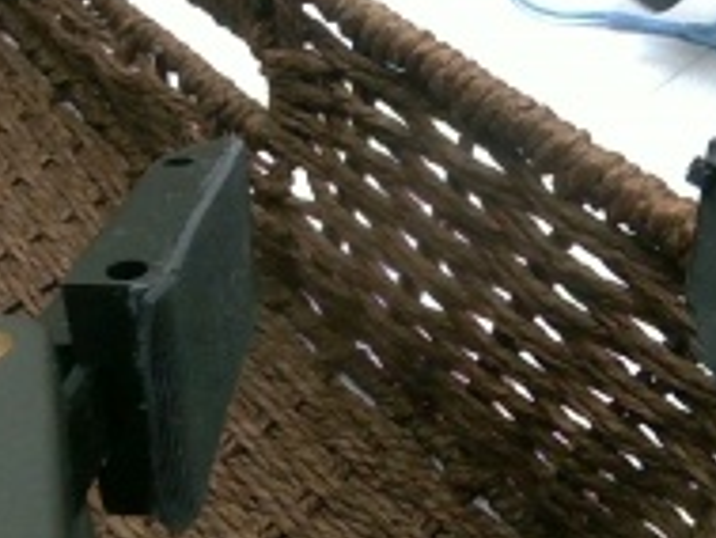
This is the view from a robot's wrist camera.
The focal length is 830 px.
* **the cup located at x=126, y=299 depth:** can't see any cup
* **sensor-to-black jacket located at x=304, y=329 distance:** not in the image
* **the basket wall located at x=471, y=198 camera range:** 168 mm
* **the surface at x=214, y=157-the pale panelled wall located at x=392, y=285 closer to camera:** not in this picture
